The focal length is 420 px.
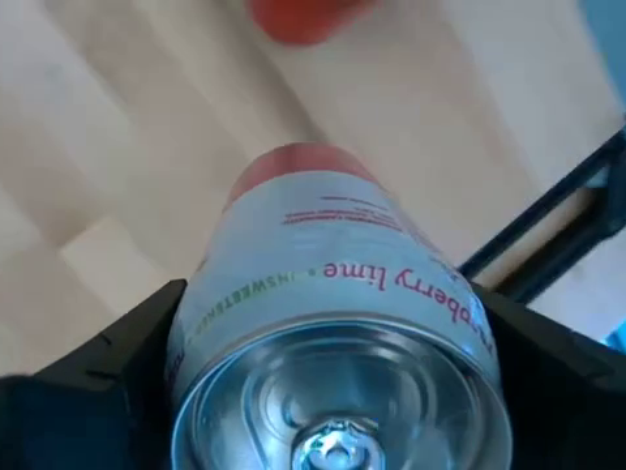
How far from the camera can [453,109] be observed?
285 mm

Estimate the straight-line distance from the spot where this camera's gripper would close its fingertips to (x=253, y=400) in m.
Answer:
0.04

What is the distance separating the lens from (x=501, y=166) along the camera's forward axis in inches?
11.90

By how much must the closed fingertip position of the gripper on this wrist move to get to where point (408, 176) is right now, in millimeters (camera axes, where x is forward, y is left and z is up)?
(171, -62, 56)

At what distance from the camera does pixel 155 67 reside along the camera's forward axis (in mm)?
264

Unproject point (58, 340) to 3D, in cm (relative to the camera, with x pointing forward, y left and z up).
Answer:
(26.6, 17.2, -7.1)

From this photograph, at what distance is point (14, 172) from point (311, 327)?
0.878ft

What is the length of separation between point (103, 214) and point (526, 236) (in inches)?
11.79

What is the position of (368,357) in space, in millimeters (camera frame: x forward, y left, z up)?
(68, -9, -19)

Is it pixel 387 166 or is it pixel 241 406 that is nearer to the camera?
pixel 241 406

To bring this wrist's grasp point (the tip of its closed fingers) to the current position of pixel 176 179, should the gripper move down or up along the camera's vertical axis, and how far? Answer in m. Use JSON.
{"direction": "up", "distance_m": 0.056}

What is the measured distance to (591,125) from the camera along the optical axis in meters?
0.32

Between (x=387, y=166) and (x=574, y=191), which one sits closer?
(x=387, y=166)

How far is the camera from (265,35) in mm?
284

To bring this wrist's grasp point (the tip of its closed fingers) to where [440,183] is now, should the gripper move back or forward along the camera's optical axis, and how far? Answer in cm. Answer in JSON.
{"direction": "forward", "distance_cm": 17.9}

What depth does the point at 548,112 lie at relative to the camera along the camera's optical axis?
0.31m

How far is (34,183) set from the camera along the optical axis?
25.0 centimetres

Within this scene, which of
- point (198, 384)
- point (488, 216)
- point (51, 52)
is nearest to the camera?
point (198, 384)

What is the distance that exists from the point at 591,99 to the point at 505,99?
7.3cm

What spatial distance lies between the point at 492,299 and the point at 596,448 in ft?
0.11

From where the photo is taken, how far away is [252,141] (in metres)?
0.29

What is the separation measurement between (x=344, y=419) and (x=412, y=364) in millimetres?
14

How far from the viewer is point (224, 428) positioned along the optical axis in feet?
0.23

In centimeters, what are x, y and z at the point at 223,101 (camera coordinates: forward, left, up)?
(28.1, 6.1, 9.1)

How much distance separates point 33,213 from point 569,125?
0.37m

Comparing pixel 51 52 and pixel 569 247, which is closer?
pixel 51 52

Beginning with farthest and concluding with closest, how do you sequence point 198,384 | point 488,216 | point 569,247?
point 569,247
point 488,216
point 198,384
